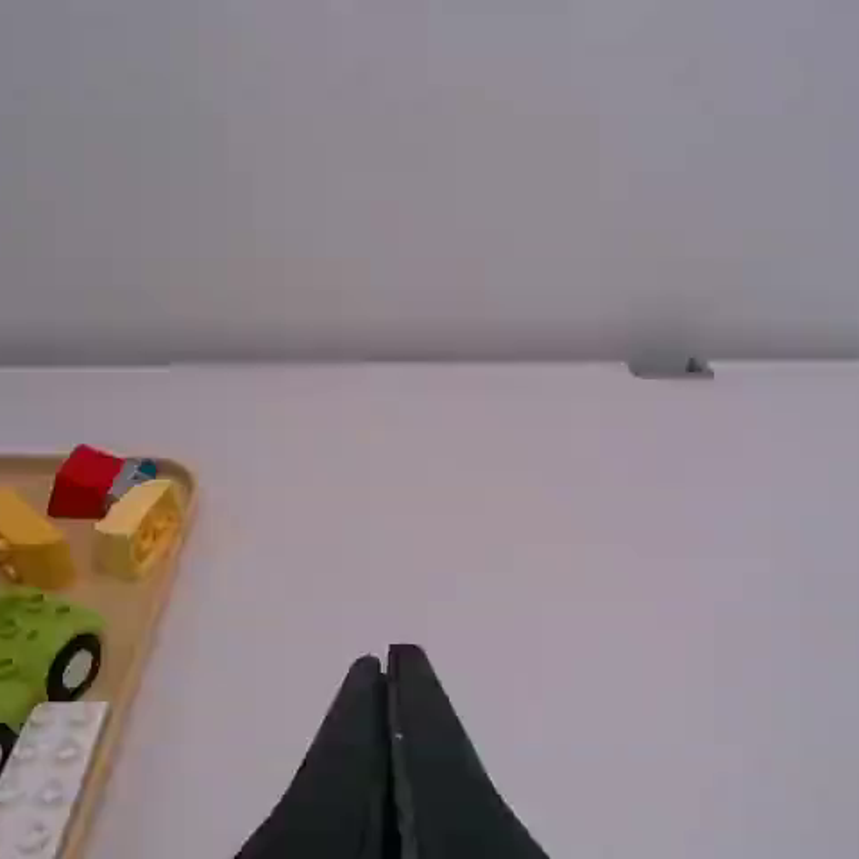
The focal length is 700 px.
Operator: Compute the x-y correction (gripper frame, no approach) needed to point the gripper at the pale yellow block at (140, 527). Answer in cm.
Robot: Move 12.4 centimetres left and 12.4 centimetres down.
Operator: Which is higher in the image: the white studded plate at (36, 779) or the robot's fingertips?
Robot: In the image, the robot's fingertips appear higher than the white studded plate at (36, 779).
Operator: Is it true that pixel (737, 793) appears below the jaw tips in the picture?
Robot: Yes.
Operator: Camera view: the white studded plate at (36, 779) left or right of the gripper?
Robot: It's left for the white studded plate at (36, 779).
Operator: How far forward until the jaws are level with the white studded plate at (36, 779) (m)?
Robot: Looks like 0.106 metres.
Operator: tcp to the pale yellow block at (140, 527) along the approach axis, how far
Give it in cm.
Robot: 22.6 centimetres ahead.
